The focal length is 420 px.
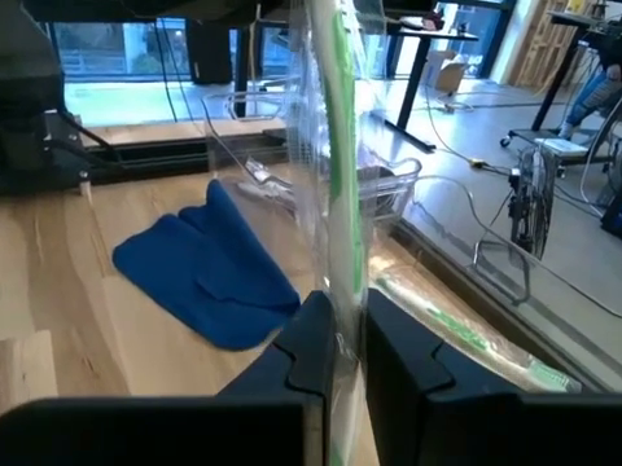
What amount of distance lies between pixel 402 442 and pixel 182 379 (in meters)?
0.28

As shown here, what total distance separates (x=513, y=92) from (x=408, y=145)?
241.3 cm

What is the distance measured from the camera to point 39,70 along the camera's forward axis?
0.42m

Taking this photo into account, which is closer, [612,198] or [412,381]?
[412,381]

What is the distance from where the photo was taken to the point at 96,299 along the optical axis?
1.183ft

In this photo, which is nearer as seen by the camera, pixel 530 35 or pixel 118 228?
pixel 118 228

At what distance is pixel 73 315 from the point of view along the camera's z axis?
343 mm

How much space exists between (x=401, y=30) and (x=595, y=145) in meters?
1.79

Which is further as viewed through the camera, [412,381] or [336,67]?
[336,67]

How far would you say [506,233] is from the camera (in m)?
2.28

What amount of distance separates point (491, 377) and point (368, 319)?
28mm

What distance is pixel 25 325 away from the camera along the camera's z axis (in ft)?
1.07

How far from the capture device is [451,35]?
2671mm

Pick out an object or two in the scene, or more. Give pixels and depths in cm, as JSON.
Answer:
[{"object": "wrapped green-handled toothbrush", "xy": [332, 143], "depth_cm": 9.7}, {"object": "green toothbrush", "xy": [476, 339], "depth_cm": 37.8}, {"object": "blue cloth", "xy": [215, 271], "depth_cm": 40.7}]

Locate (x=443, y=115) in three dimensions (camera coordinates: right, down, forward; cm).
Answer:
(123.3, -108.9, 390.2)

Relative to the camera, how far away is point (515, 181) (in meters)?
1.84

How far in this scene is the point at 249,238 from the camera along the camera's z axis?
0.43 metres

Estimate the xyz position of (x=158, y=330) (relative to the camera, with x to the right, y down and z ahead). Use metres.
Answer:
(-0.125, 0.080, 0.343)
